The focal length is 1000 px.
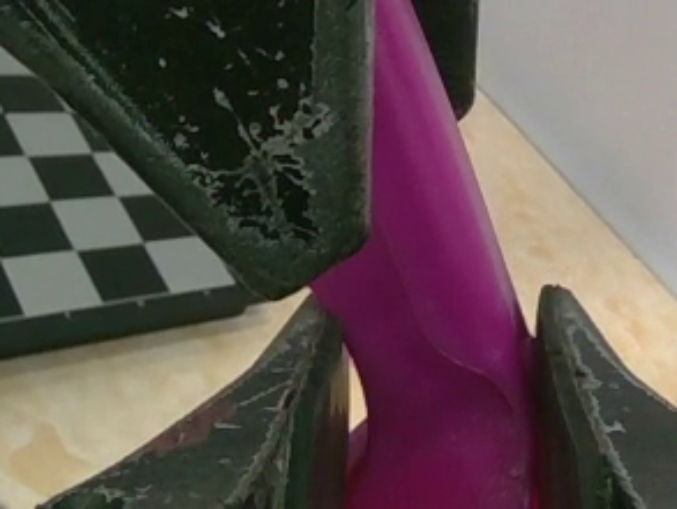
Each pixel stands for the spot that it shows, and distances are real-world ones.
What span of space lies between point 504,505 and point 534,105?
0.74m

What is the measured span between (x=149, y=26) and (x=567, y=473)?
2.37 inches

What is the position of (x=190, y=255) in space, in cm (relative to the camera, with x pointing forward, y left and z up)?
(53.4, 7.4, 0.0)

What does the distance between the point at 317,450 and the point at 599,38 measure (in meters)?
0.72

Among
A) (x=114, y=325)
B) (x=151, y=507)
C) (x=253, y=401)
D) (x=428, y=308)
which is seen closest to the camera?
(x=151, y=507)

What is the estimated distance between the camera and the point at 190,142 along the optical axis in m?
0.09

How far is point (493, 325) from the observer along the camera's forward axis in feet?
0.41

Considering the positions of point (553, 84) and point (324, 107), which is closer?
point (324, 107)

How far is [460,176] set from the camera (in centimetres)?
12.4

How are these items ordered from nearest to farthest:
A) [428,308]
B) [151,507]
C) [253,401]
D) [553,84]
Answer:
[151,507] < [253,401] < [428,308] < [553,84]

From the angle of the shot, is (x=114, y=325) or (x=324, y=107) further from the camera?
(x=114, y=325)

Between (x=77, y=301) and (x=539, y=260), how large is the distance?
0.33 meters

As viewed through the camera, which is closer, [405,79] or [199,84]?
[199,84]

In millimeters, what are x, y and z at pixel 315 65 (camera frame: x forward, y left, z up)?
(84, 2, 16)

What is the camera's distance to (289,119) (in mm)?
86

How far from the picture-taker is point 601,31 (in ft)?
2.51

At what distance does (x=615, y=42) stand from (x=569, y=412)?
70.6 cm

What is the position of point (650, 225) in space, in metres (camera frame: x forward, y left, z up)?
(0.752, -0.242, 0.022)

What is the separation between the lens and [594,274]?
701 millimetres

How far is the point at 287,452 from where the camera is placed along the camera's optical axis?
9.2 centimetres

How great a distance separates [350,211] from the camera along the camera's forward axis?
0.09 metres

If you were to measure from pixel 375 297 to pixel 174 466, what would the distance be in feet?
0.14

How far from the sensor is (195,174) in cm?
9.0
